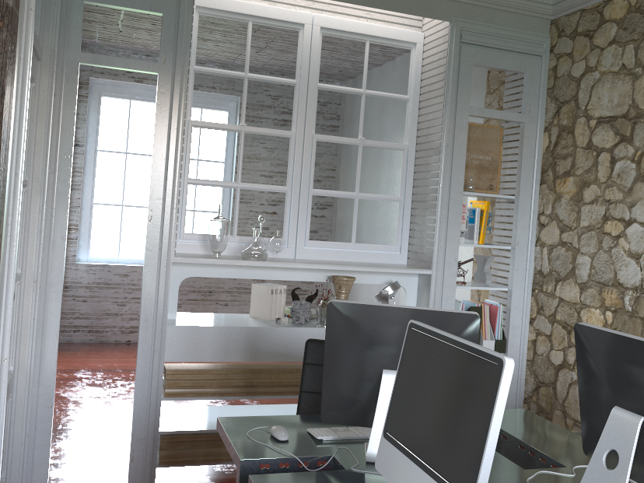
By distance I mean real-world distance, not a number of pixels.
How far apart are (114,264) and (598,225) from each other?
5037mm

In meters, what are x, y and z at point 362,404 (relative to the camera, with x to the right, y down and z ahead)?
(0.13, 0.52, 2.25)

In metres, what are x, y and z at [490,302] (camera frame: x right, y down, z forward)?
(1.06, 0.38, 4.35)

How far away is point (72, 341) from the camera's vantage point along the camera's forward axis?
702 centimetres

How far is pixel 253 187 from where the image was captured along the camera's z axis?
3995 mm

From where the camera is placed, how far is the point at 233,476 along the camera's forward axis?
388 cm

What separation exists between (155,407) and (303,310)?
937 mm

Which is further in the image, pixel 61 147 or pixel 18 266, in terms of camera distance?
pixel 61 147

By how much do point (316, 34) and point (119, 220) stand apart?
3.92 m

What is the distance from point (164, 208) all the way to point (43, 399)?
1.09 m

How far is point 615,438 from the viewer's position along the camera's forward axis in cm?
190

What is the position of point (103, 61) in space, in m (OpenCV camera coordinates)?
(-1.07, -0.88, 3.38)

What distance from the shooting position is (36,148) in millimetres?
3181

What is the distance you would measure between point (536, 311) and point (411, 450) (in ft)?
8.72

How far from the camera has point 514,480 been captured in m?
2.09

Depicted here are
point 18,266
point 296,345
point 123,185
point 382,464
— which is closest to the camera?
point 382,464

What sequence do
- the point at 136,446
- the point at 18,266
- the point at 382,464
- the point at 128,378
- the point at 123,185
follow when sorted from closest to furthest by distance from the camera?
the point at 382,464, the point at 18,266, the point at 136,446, the point at 128,378, the point at 123,185

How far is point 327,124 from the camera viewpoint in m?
4.14

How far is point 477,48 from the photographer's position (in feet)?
13.2

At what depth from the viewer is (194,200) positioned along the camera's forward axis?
3.92m

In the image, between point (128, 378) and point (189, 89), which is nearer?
point (189, 89)

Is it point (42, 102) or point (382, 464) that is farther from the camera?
point (42, 102)

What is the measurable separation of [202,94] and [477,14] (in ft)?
5.52
